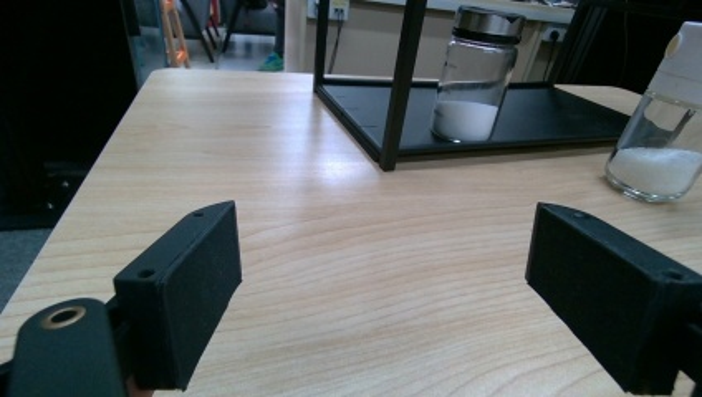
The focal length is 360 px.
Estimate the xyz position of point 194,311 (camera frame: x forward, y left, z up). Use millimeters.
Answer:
(73, 32, -23)

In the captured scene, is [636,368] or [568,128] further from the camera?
[568,128]

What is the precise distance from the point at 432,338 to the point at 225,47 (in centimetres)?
357.4

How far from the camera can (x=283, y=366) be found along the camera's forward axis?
14.1cm

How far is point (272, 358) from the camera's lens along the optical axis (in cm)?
14.3

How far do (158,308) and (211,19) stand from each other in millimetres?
3894

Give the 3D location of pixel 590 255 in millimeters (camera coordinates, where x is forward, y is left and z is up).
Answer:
(77, -52, -12)

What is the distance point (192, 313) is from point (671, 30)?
1687mm

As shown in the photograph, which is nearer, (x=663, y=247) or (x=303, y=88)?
(x=663, y=247)

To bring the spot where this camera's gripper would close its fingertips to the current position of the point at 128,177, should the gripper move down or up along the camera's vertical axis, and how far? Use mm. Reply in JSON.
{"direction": "up", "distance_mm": 21}

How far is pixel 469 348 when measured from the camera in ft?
0.52

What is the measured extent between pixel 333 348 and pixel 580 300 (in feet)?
0.33

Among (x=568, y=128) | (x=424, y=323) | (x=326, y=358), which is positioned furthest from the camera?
(x=568, y=128)

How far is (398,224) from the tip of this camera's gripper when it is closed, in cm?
11.8

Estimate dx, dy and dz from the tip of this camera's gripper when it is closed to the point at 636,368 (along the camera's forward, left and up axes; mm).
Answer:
(-47, -44, -24)

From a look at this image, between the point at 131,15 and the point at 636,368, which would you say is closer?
the point at 636,368

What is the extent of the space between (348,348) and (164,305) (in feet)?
0.34

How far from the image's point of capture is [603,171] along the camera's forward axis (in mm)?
336

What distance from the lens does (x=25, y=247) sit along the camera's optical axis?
101.3cm

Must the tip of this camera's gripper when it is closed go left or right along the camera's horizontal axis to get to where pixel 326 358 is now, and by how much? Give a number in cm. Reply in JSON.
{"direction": "left", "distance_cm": 1.9}

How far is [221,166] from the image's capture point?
0.26 metres

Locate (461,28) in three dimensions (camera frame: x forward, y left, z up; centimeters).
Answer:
(28.5, -8.8, 13.5)

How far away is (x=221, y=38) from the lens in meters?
3.43

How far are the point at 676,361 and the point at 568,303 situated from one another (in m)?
0.02

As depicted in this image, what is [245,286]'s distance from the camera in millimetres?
172

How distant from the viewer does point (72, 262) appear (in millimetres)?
172

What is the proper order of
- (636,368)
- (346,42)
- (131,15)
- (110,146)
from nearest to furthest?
1. (636,368)
2. (110,146)
3. (131,15)
4. (346,42)
